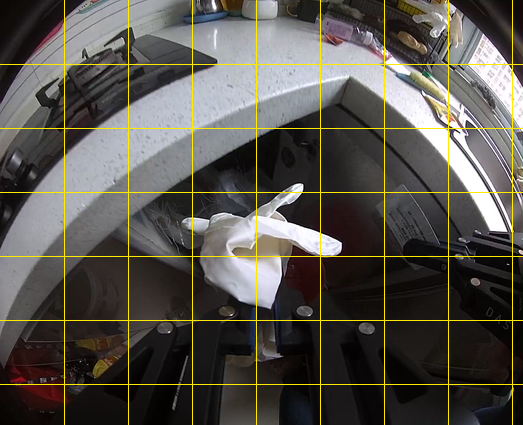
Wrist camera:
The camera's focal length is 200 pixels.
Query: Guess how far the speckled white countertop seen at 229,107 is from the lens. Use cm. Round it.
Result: 14 centimeters.
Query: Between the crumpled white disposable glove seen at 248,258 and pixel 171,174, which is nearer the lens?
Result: The crumpled white disposable glove seen at 248,258.
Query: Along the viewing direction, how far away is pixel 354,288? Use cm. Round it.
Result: 60 centimeters.
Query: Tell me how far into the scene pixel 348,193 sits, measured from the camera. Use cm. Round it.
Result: 37 centimeters.
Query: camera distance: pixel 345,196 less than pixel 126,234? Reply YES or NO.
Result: NO.
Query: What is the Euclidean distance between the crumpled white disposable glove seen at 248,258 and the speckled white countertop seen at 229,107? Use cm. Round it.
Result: 12 centimeters.
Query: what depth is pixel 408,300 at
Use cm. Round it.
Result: 37 centimeters.
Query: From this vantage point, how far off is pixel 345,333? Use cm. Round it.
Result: 6 centimeters.
